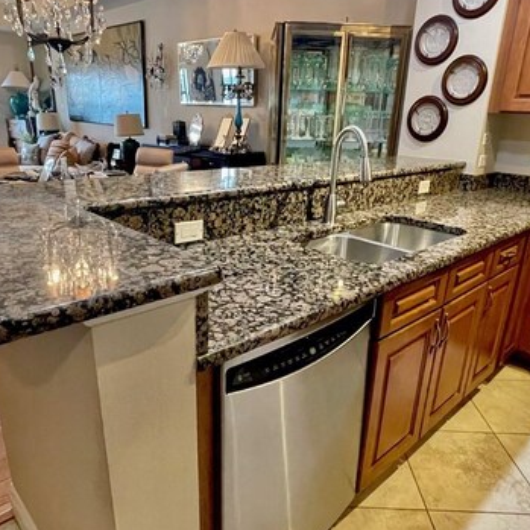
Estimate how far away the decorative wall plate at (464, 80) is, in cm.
257.8
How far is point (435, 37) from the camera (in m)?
2.637
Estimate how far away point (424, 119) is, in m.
2.799
